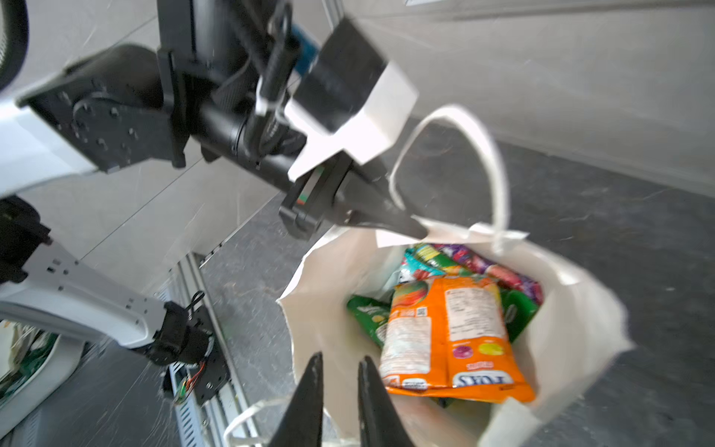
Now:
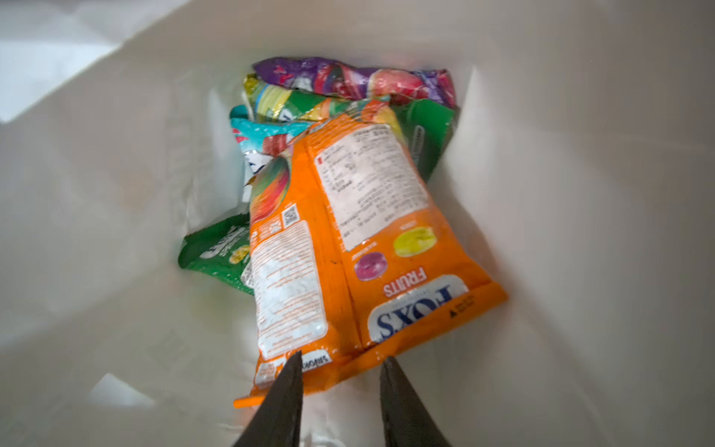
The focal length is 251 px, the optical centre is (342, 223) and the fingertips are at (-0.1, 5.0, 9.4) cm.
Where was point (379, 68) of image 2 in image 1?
[496, 263]
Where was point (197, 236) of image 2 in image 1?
[357, 297]
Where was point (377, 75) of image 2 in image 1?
[493, 267]
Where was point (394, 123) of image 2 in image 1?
[497, 294]
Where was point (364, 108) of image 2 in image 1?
[481, 279]
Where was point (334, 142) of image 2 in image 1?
[459, 287]
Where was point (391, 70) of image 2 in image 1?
[502, 268]
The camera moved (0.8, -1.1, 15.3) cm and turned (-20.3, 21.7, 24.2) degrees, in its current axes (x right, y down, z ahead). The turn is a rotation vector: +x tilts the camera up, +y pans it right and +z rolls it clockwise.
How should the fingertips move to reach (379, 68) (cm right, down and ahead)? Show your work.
In image 1: (496, 263)
Lens distortion: small, but non-square pixels can throw off triangulation
Depth by eye ≈ 20.4 cm
Right of the camera ≈ 3.1 cm
Down from the camera ≈ -11.9 cm
From the fingertips = (right, down, depth) − fingertips = (3.1, -11.9, 20.4) − (-0.1, 5.0, 9.4) = (3.2, -16.9, 11.0) cm
Between the fingers? no
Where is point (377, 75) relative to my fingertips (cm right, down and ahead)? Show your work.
In image 1: (493, 267)
Lens distortion: small, but non-square pixels can throw off triangulation
Depth by eye ≈ 19.9 cm
Right of the camera ≈ 2.8 cm
Down from the camera ≈ -11.1 cm
From the fingertips = (right, down, depth) − fingertips = (2.8, -11.1, 19.9) − (-0.1, 5.0, 9.4) = (2.9, -16.1, 10.5) cm
Between the fingers? no
